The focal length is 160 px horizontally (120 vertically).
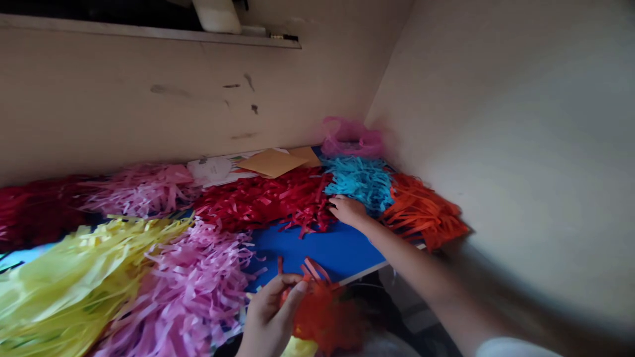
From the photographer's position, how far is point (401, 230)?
0.407 metres

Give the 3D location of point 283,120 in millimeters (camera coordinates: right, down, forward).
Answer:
(-131, -263, 538)

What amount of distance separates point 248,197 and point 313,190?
0.178m

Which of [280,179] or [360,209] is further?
[280,179]

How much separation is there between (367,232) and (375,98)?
0.599 m

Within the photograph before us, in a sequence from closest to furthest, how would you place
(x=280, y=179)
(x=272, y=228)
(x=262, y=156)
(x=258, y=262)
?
(x=258, y=262), (x=272, y=228), (x=280, y=179), (x=262, y=156)

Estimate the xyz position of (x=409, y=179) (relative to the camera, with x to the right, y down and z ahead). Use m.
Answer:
(0.307, 0.006, 0.547)

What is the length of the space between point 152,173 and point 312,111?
0.560m

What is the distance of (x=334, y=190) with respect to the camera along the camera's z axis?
17.41 inches

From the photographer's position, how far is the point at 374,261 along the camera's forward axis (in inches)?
16.60

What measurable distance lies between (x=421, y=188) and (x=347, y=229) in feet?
0.975

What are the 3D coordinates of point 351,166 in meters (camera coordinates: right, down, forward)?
(0.098, -0.053, 0.507)

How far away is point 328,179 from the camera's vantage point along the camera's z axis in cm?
47.9

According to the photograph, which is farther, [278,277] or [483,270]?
[483,270]

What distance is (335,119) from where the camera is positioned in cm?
48.3

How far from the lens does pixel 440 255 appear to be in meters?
0.556

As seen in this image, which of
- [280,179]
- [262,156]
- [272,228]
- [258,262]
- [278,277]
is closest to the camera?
[278,277]

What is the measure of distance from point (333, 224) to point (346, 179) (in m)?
0.164

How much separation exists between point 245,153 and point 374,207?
515 mm

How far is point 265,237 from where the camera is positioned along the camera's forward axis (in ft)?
1.272

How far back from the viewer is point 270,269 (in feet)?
1.105

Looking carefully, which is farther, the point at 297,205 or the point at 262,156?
the point at 262,156

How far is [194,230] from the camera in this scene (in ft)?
1.077
